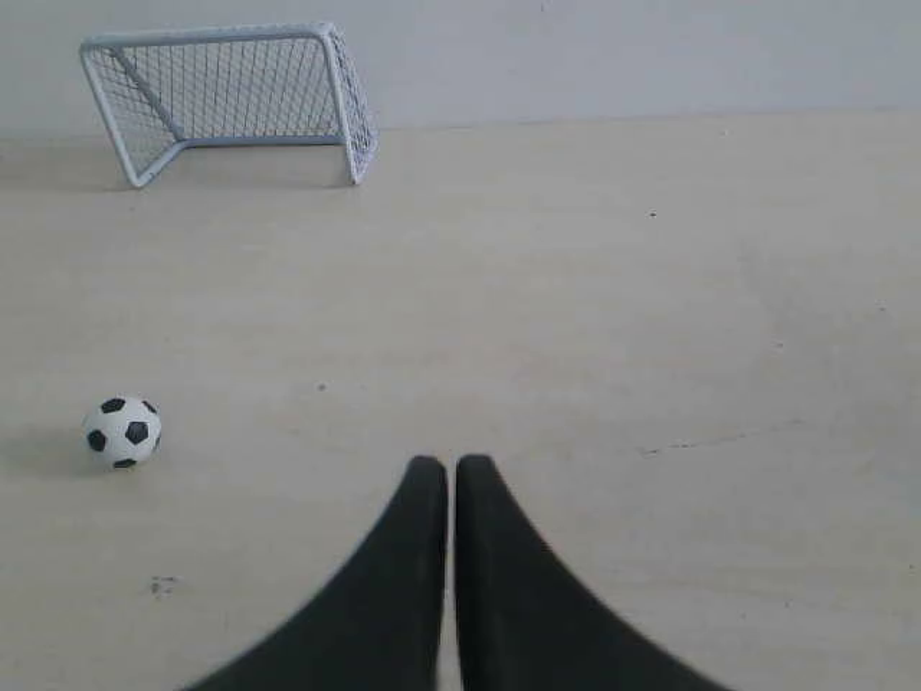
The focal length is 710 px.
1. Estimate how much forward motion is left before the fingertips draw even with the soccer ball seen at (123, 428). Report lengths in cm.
19.6 cm.
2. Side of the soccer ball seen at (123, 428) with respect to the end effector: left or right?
Left.
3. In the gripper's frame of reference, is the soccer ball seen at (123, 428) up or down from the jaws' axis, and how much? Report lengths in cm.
9.4 cm down.
